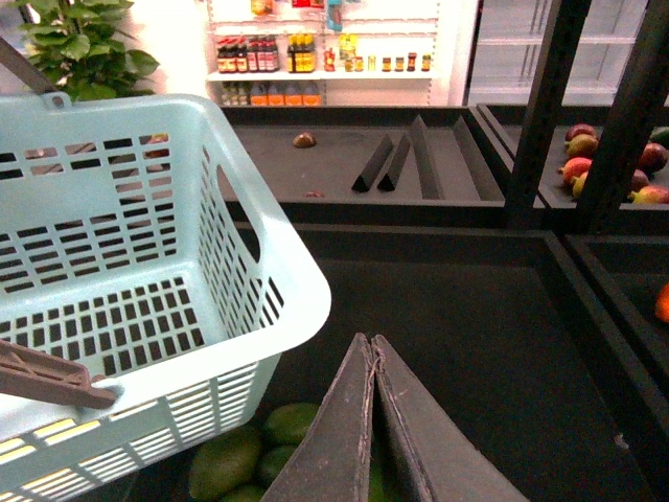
[request] Is point column 262, row 421 farther from the camera than point column 397, row 168?
[reply] No.
[request] What's the range from the camera to point column 560, row 257?
[reply] About 722 millimeters.
[request] Work out whether point column 19, row 235 or point column 356, row 189 is the more distant one.
[reply] Point column 356, row 189.
[request] Range to point column 197, row 187?
[reply] About 423 millimeters.
[request] Give the depth of point column 21, row 298 relative to the camera.
[reply] About 418 millimeters.
[request] how far is it point column 19, row 235 to point column 262, row 421
[reply] About 330 millimeters.
